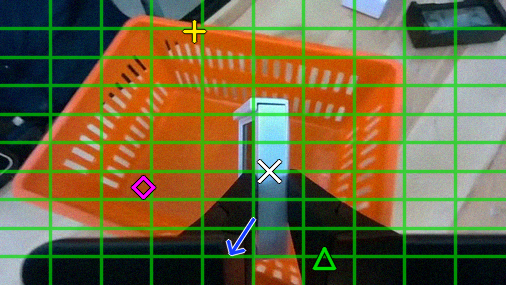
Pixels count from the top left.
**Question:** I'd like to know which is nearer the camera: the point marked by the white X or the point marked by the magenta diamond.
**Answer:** the point marked by the white X

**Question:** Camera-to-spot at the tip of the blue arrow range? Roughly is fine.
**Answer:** 5 cm

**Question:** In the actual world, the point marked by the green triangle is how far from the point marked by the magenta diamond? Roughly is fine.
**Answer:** 13 cm

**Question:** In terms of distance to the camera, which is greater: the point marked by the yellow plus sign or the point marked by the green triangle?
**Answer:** the point marked by the yellow plus sign

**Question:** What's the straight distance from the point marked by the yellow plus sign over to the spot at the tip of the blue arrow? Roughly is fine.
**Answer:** 13 cm

